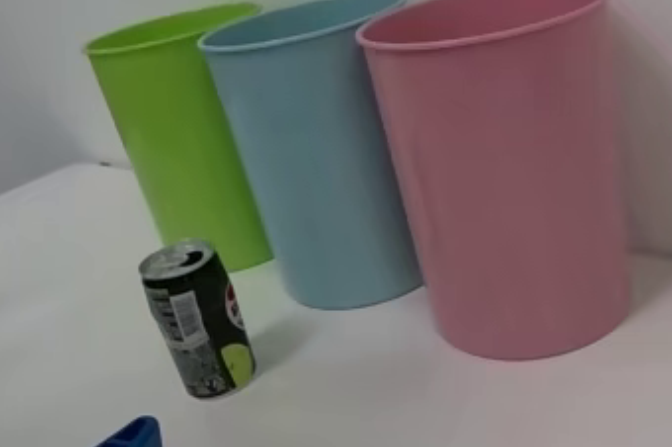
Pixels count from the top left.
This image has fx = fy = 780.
Question: I need the length of the small silver-grey aluminum can at pixel (196,317). Report lengths in cm. Return JSON.
Answer: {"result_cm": 11.1}

Question: Work out which of the light blue bin at pixel (319,147) and the pink bin at pixel (508,167) is closer to the camera. Return JSON.
Answer: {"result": "pink bin"}

Question: The small silver-grey aluminum can at pixel (196,317) — how wide is it in reality? Report lengths in cm. Return JSON.
Answer: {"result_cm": 5.4}

Question: which is nearer, the lime green bin at pixel (176,127) or the small silver-grey aluminum can at pixel (196,317)
Return JSON.
Answer: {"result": "small silver-grey aluminum can"}

